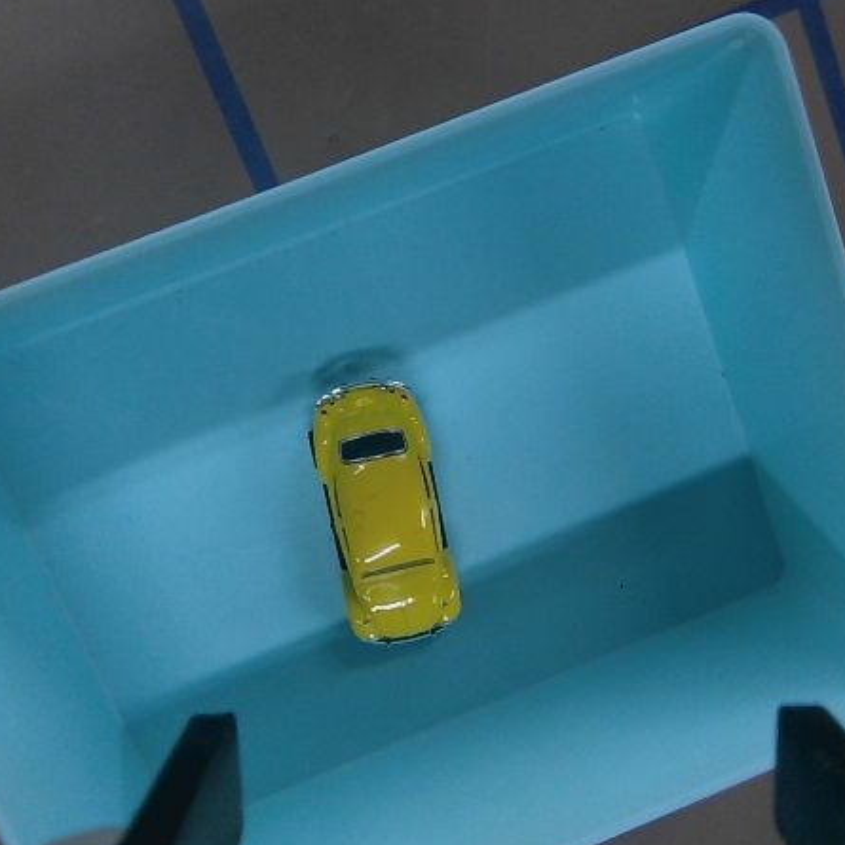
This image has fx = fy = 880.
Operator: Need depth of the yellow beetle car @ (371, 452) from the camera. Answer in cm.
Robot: around 34 cm
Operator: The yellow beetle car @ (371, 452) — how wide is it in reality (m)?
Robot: around 0.04 m
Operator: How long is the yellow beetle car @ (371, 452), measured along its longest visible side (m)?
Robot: around 0.11 m
